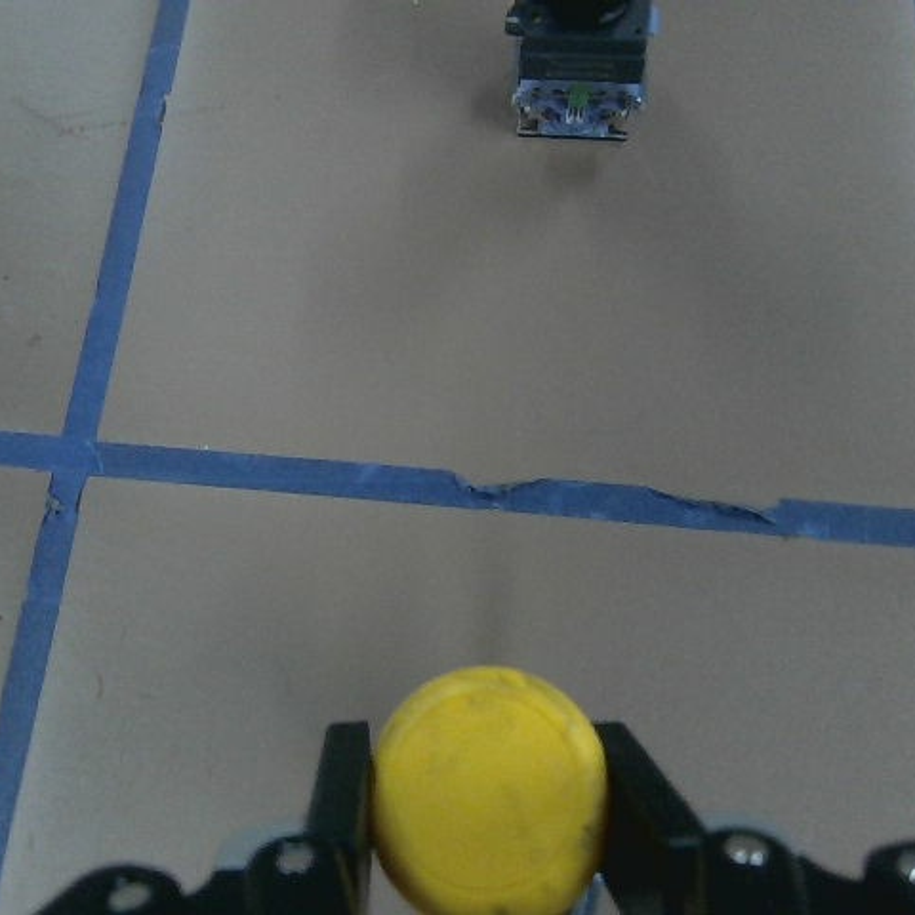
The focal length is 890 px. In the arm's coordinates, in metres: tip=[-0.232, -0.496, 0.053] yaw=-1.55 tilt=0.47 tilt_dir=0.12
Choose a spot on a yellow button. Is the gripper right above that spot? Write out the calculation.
Yellow button: at (492, 786)
Going straight down, the gripper lands at: (480, 779)
Gap right in the picture ≈ 0.002 m
Gap up in the picture ≈ -0.001 m
Picture right, in the arm's axes = (cos(yaw), sin(yaw)) = (cos(-1.55), sin(-1.55)) = (0.021, -1.000)
Picture up, in the arm's axes = (-sin(yaw), cos(yaw)) = (1.000, 0.021)
Move = gap right × picture right + gap up × picture up = 0.002 × (0.021, -1.000) + (-0.001) × (1.000, 0.021) = (-0.001, -0.002) m
Goal = tip + move = (-0.232, -0.496) + (-0.001, -0.002) = (-0.233, -0.498) m
Length of the move = √((-0.001)² + (-0.002)²) = 0.002 m
Lined up (within 0.02 m)? 0.002 < 0.02, so yes
